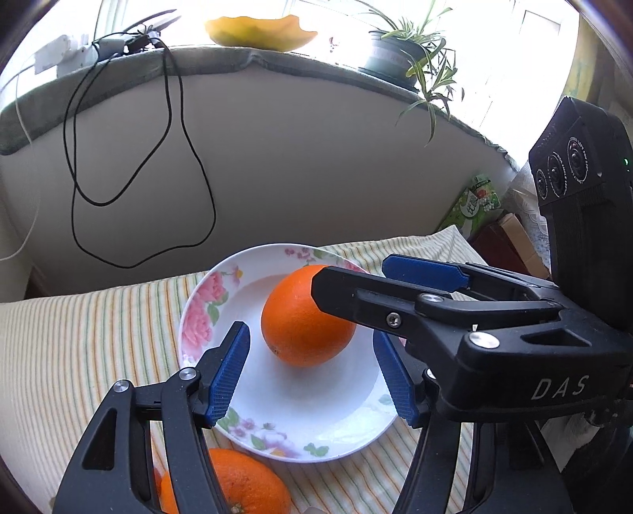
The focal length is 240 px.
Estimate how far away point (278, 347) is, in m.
0.147
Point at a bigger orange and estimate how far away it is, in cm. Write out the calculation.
Position in the image: (304, 336)
Edges: (282, 279), (325, 361)
Size in the image = √((325 − 282)² + (361 − 279)²) = 93 px
Real size ≈ 6.1 cm
Distance from the camera = focal length × real size ÷ size in the image = 240 × 6.1 ÷ 93 = 15.7 cm
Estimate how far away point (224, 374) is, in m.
0.080
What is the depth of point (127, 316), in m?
0.163
